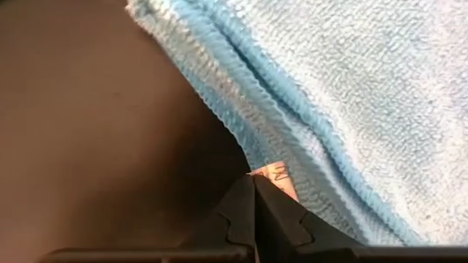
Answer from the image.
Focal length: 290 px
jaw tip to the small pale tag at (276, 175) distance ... 1.3cm.
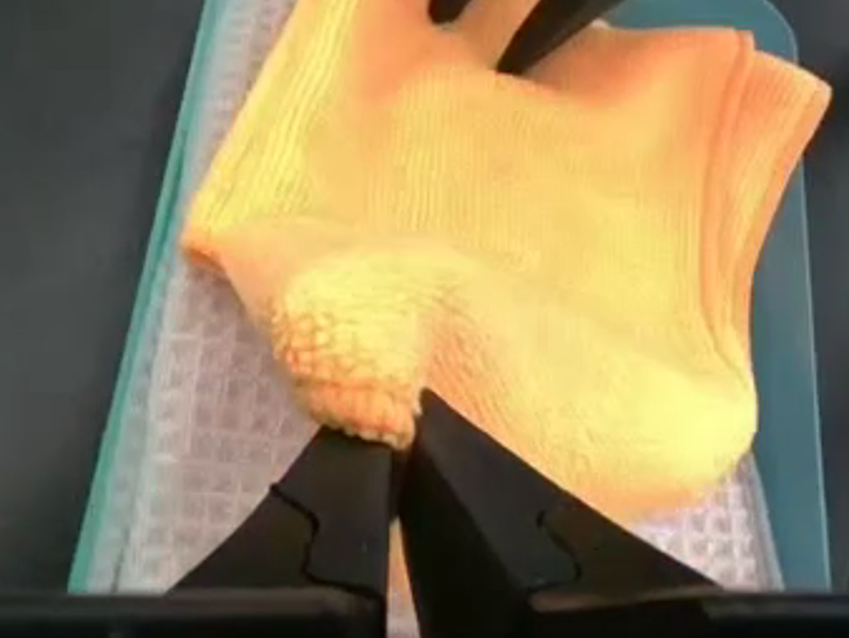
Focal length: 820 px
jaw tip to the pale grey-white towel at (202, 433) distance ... 10.8cm.
